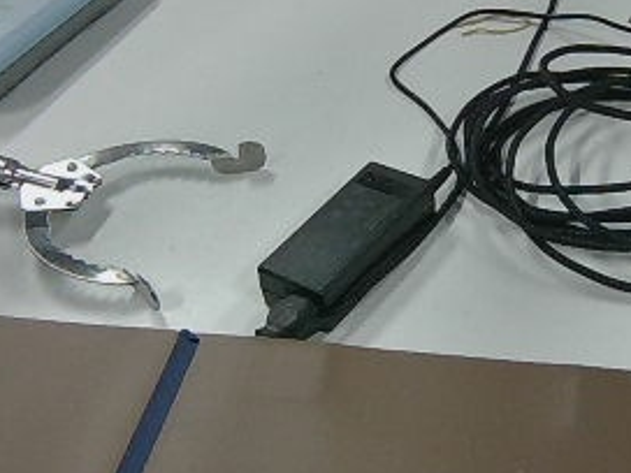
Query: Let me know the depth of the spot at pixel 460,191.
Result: 25.3 inches
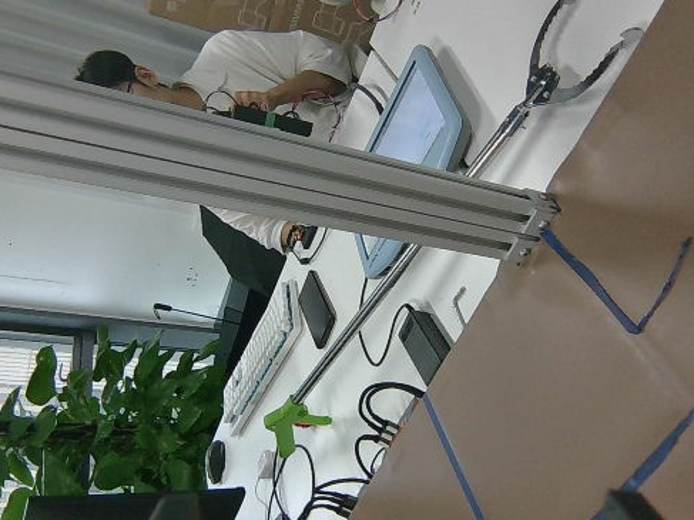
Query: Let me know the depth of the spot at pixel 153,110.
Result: 17.6 inches
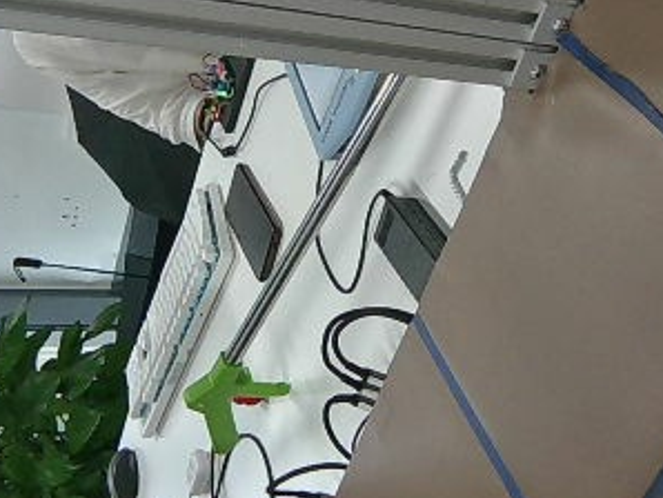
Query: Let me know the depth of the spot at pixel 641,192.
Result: 21.6 inches
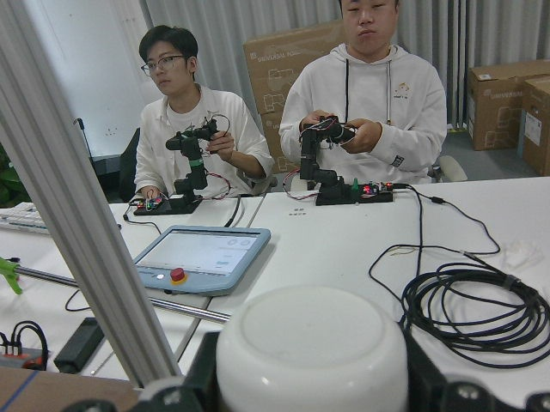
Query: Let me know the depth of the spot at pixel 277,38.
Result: 104.0 inches
